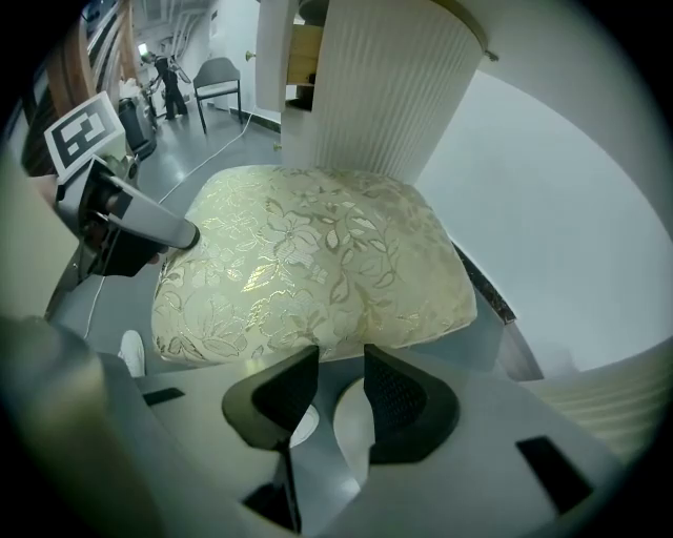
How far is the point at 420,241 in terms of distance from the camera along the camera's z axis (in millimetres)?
157

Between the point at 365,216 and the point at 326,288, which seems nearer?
the point at 326,288

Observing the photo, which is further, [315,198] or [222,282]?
[315,198]

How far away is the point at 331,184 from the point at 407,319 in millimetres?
164

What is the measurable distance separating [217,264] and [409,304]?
0.509 feet

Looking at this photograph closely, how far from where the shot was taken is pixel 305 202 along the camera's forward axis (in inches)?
5.94

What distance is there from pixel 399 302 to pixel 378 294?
0.71 inches

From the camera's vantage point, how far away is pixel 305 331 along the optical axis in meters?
0.11

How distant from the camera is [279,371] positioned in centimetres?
6.5

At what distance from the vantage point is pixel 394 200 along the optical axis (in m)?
0.18

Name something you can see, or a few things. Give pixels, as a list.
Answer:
- chair [216, 79]

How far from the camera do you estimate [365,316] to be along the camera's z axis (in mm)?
109

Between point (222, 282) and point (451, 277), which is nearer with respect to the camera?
point (222, 282)

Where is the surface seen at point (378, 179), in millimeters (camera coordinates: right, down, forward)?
(56, -123, 202)

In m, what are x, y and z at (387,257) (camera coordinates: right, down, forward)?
(0.044, -0.008, 0.136)

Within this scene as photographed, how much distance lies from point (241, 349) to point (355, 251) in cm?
11.6

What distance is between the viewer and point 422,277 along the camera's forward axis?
13.4 cm

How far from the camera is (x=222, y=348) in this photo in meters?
0.08
